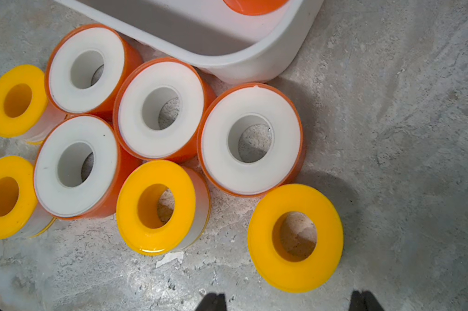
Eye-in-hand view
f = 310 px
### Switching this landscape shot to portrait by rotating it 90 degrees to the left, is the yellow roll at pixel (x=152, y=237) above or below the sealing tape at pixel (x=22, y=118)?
above

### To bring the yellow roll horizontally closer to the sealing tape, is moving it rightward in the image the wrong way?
yes

